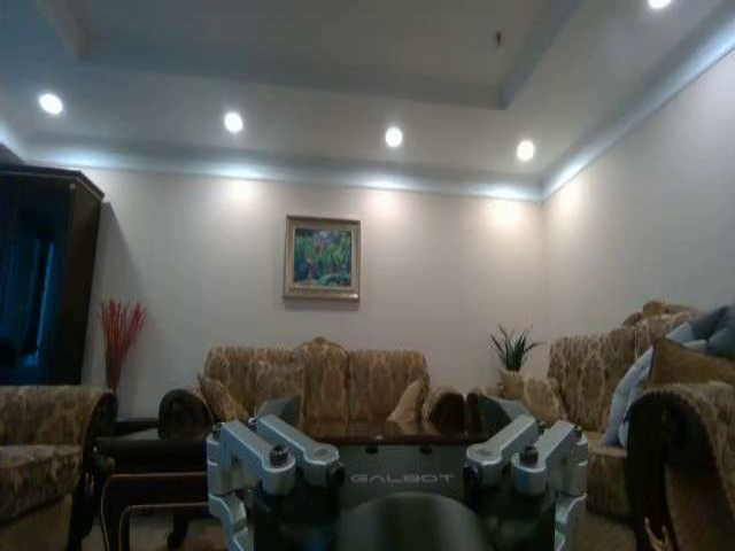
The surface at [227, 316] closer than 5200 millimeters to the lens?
yes
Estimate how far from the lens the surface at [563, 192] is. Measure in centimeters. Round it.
approximately 402 centimeters
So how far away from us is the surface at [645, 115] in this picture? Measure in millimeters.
approximately 3031 millimeters
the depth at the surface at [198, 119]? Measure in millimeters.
approximately 3475 millimeters
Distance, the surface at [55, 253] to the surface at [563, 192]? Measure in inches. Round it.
approximately 194 inches
